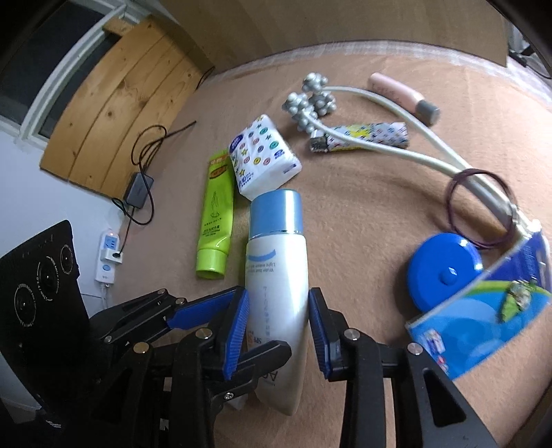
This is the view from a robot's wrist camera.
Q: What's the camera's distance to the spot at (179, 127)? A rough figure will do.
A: It's about 38 cm away.
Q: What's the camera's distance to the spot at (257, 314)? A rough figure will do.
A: It's about 12 cm away.
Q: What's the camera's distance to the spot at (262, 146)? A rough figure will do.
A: It's about 17 cm away.
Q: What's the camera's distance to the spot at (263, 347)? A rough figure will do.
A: It's about 9 cm away.
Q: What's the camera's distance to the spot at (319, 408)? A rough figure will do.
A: It's about 12 cm away.
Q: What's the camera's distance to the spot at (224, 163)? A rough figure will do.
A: It's about 23 cm away.
